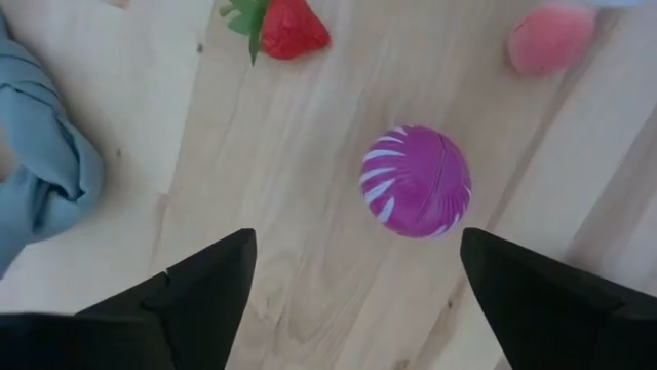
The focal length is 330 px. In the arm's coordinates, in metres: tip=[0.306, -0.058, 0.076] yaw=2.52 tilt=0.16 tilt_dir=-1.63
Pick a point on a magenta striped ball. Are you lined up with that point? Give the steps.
Magenta striped ball: at (416, 184)
Going straight down, the gripper lands at: (361, 206)
Offset right in the picture ~ 0.024 m
Offset up in the picture ~ 0.013 m
Picture right, in the arm's axes = (cos(yaw), sin(yaw)) = (cos(2.52), sin(2.52)) = (-0.813, 0.582)
Picture up, in the arm's axes = (-sin(yaw), cos(yaw)) = (-0.582, -0.813)
Move = offset right * picture right + offset up * picture up = 0.024 * (-0.813, 0.582) + 0.013 * (-0.582, -0.813) = (-0.027, 0.003) m
Target = tip + move = (0.306, -0.058) + (-0.027, 0.003) = (0.279, -0.055) m
Length of the move = sqrt((-0.027)**2 + 0.003**2) = 0.027 m
Lined up (within 0.02 m)? 0.027 >= 0.02, so no
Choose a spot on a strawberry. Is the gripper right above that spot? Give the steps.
Strawberry: at (281, 25)
Going straight down, the gripper lands at: (361, 206)
Offset right in the picture ~ -0.038 m
Offset up in the picture ~ 0.084 m
Picture right, in the arm's axes = (cos(yaw), sin(yaw)) = (cos(2.52), sin(2.52)) = (-0.813, 0.582)
Picture up, in the arm's axes = (-sin(yaw), cos(yaw)) = (-0.582, -0.813)
Move = offset right * picture right + offset up * picture up = -0.038 * (-0.813, 0.582) + 0.084 * (-0.582, -0.813) = (-0.018, -0.090) m
Target = tip + move = (0.306, -0.058) + (-0.018, -0.090) = (0.288, -0.148) m
Length of the move = sqrt((-0.018)**2 + (-0.090)**2) = 0.092 m
Lined up (within 0.02 m)? 0.092 >= 0.02, so no
